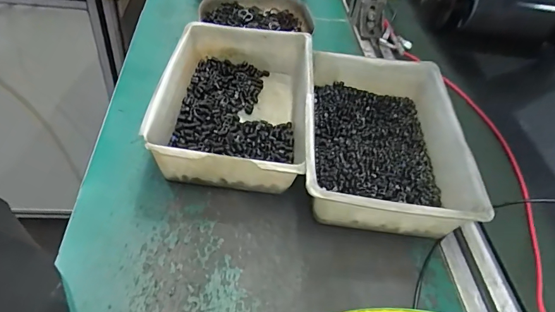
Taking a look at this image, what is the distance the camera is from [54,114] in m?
0.748

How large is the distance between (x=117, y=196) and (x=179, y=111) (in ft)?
0.331

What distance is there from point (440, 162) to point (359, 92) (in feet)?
0.389

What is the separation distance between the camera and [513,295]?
30.0cm

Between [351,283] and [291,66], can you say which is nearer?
[351,283]

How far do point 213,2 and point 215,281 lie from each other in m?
0.393

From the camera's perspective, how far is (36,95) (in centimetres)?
71.7

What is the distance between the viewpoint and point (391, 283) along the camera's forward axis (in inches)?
11.71

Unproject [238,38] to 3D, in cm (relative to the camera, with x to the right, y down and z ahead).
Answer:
(-4.4, -13.2, 43.7)

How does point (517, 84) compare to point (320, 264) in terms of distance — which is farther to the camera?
point (517, 84)

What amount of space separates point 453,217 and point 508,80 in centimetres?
32.1

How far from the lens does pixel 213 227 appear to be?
319 mm

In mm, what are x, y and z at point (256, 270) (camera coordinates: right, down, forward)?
(-16, 87, 297)

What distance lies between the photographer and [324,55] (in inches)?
16.32

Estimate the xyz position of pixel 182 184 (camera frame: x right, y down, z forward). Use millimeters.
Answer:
(-84, 25, 344)

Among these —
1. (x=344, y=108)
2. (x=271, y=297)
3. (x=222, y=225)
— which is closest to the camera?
(x=271, y=297)

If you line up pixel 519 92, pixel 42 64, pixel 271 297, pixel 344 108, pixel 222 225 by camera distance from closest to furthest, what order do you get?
pixel 271 297 → pixel 222 225 → pixel 344 108 → pixel 519 92 → pixel 42 64

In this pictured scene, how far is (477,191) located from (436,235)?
0.048 metres

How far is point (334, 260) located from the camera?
307 millimetres

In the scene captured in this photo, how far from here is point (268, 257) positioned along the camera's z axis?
305 millimetres

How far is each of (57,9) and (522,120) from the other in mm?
694

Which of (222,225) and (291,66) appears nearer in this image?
(222,225)

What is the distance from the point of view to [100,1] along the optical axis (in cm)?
60.3
